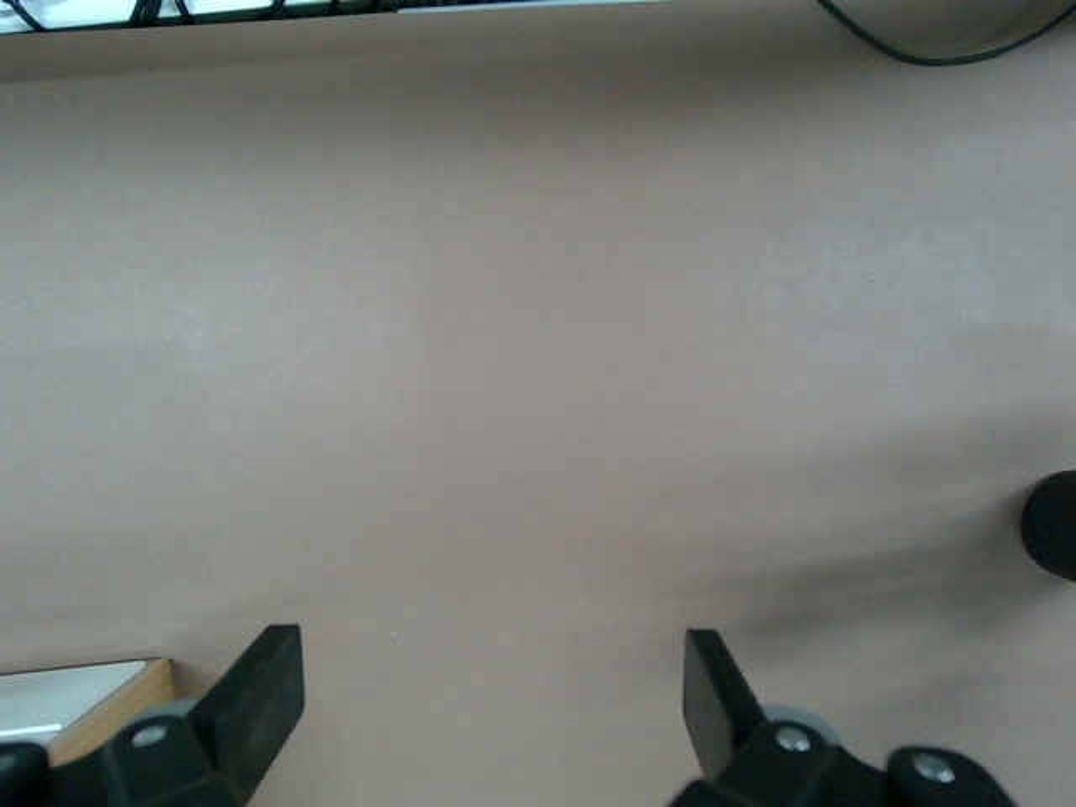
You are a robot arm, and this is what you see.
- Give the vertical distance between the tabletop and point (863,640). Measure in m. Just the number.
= 0.000
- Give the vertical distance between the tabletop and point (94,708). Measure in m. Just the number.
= 0.080
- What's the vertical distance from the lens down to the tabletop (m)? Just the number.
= 0.548
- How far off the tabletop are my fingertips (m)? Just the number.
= 0.387
